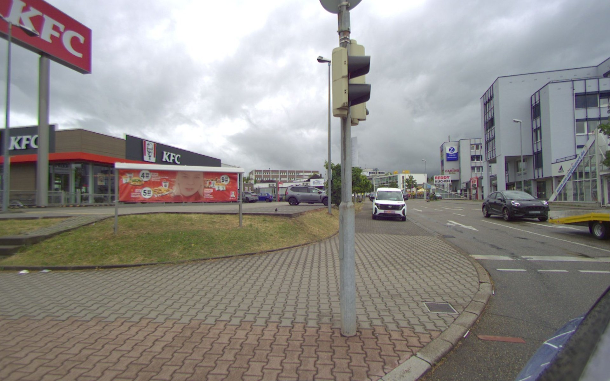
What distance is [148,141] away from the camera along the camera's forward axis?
2876 cm

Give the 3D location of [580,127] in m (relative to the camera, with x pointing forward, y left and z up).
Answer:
(39.80, -35.26, 7.16)

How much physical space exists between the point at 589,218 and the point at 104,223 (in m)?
14.3

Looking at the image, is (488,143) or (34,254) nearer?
(34,254)

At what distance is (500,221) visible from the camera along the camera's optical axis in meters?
15.3

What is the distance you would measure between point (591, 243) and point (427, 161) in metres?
66.1

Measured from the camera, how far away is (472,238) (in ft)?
32.5

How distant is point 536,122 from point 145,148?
156 feet

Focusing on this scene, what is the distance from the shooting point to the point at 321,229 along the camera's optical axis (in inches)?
411

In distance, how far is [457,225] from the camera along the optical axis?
14023 millimetres

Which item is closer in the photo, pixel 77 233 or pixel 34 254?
pixel 34 254

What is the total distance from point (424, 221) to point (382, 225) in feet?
13.6

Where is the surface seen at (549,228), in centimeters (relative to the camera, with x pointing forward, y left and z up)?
(1200, -946, -152)

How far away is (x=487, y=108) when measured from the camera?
50515 mm

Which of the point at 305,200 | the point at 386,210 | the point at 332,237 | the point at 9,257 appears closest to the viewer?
the point at 9,257

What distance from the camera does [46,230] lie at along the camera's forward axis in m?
7.59

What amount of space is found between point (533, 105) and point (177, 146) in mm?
45525

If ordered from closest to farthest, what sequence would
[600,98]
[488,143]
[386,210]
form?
[386,210]
[600,98]
[488,143]

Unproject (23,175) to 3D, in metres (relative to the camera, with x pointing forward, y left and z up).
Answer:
(23.12, 20.36, 0.83)

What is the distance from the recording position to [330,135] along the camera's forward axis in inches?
602

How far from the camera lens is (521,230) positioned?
1158cm

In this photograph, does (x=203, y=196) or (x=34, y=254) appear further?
(x=203, y=196)

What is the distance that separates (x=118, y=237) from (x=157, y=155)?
25.1m
